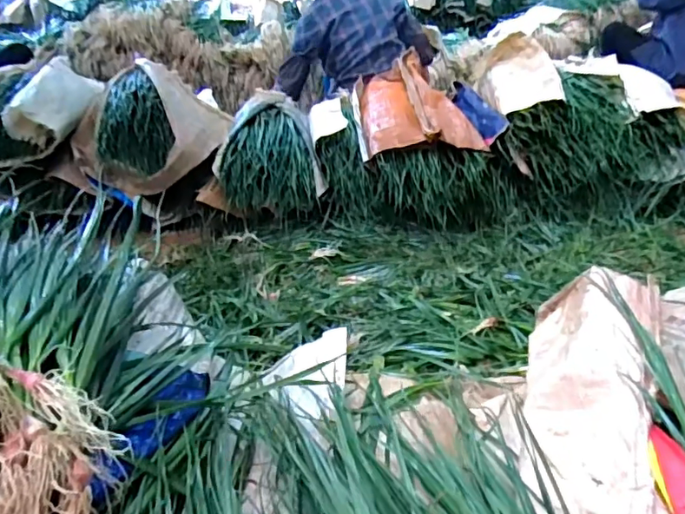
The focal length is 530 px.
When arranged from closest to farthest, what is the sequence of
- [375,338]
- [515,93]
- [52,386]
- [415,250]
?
[52,386] < [375,338] < [415,250] < [515,93]

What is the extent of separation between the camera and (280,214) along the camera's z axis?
5.494ft

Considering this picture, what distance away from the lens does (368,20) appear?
2252 mm

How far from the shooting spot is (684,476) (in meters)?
0.551

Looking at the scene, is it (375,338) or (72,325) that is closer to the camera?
(72,325)

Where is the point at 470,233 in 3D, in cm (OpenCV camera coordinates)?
(41.0, -7.3, 168.4)

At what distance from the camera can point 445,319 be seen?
3.657 feet

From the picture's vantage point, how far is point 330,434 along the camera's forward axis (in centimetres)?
64.2

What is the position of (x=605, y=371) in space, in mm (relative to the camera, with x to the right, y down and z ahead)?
(349, 151, 700)

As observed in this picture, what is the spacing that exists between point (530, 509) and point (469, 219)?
3.824ft

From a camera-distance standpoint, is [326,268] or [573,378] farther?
[326,268]

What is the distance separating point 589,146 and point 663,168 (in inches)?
13.06

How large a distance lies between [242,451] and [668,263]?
1339 mm

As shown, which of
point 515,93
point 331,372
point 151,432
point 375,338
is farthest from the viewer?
point 515,93

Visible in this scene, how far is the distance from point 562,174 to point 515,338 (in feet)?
2.561

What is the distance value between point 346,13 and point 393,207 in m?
1.066

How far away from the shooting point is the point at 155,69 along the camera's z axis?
74.70 inches

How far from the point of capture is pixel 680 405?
0.604 metres

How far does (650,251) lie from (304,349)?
1.208 m

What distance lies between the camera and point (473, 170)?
160.9 cm

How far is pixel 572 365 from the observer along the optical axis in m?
0.739

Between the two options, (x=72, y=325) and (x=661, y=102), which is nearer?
(x=72, y=325)

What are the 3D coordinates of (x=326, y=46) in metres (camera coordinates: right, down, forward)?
(-0.071, -0.906, 2.273)
